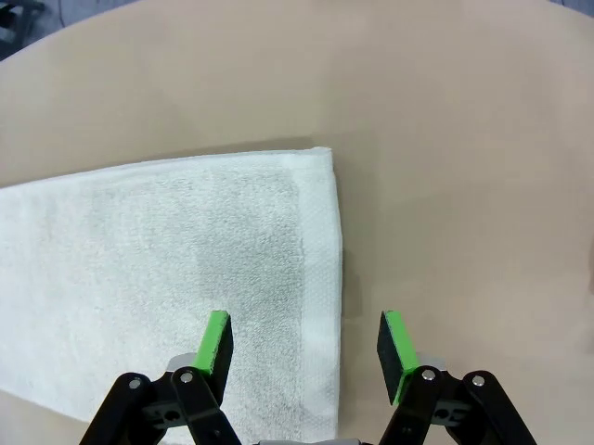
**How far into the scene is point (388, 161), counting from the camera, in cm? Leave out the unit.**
15.4

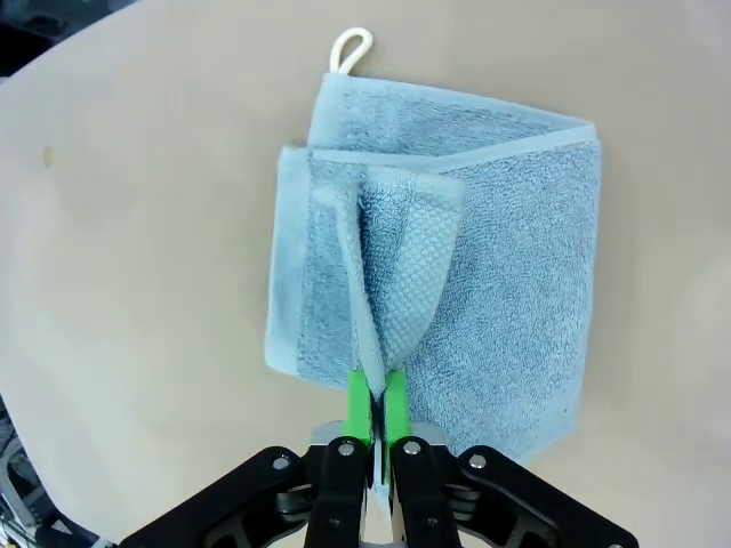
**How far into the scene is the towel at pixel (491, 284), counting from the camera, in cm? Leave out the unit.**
22.0

